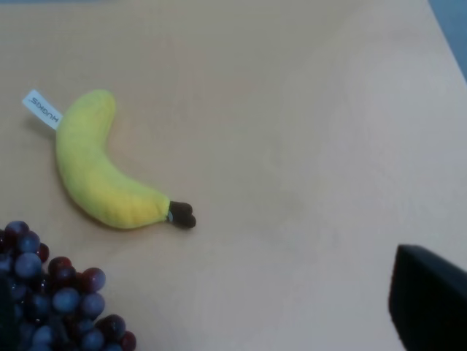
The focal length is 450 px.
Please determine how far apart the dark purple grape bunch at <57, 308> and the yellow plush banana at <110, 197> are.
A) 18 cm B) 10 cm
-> B
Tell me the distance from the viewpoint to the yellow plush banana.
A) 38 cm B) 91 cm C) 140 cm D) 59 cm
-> A
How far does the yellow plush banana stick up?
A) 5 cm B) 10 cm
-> A
